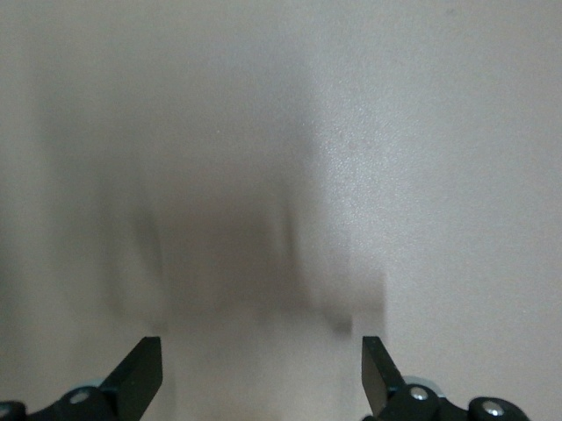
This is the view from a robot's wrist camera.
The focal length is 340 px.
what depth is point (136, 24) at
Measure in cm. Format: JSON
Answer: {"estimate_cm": 15}
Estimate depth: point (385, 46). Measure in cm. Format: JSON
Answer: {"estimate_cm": 15}
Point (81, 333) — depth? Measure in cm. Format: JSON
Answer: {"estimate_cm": 17}
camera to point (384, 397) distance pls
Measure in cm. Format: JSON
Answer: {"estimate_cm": 11}
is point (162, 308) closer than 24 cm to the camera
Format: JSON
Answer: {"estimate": true}
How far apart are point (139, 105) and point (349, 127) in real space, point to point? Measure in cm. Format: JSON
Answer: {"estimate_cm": 10}
